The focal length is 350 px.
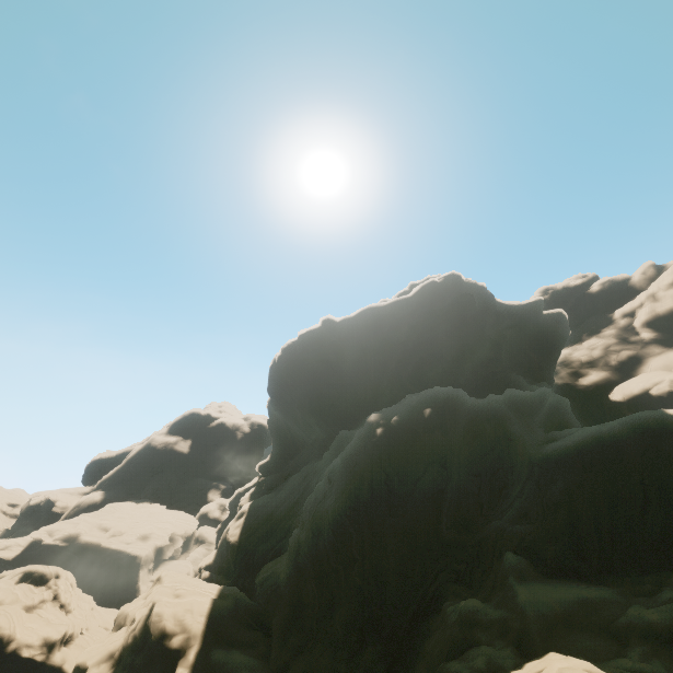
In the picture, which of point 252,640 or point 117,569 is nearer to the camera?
point 252,640

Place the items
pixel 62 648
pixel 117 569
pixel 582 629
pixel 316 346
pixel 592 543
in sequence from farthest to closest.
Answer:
1. pixel 117 569
2. pixel 316 346
3. pixel 62 648
4. pixel 592 543
5. pixel 582 629

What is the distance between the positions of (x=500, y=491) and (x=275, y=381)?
38073 millimetres

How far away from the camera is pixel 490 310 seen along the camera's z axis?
53586 mm

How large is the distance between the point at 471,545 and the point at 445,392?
11776mm

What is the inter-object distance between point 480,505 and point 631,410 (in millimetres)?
67410

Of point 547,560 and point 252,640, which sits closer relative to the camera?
point 547,560

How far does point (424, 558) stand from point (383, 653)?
21.2ft

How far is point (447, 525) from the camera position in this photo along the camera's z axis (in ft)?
82.3

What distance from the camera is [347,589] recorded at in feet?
82.6

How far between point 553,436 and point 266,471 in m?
45.1

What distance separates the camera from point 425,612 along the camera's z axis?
25.3 meters

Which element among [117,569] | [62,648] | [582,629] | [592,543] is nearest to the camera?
[582,629]

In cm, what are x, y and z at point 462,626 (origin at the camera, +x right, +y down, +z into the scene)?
(676, 1561, 1860)

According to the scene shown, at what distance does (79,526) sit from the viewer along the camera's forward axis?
69391 mm

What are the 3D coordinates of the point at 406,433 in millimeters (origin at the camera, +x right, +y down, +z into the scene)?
(5559, 7790, 27607)

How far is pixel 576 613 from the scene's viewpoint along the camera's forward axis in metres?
18.0

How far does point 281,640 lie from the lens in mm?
27869

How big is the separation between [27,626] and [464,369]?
55553mm

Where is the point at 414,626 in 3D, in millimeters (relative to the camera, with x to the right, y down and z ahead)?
(5536, 20675, 24639)

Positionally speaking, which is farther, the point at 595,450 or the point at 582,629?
the point at 595,450

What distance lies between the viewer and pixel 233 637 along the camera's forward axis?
2889cm

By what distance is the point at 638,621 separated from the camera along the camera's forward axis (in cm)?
1676
